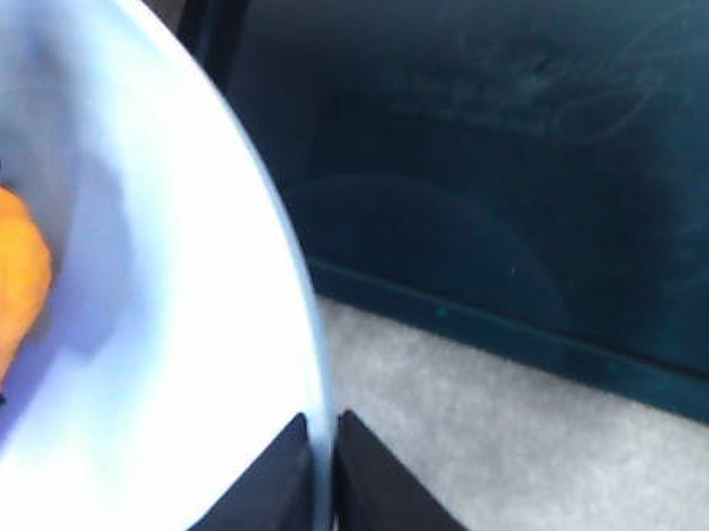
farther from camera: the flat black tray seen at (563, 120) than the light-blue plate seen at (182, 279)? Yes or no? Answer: yes
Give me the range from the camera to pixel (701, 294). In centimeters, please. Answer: The camera is 19.1 centimeters from pixel (701, 294).
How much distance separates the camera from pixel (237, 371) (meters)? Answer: Roughly 0.137 meters.
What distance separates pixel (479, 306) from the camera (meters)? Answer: Estimated at 0.215 meters.
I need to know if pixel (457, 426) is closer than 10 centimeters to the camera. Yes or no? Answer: no
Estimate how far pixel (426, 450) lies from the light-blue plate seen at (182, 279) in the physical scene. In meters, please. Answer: Somewhere around 0.109 meters.
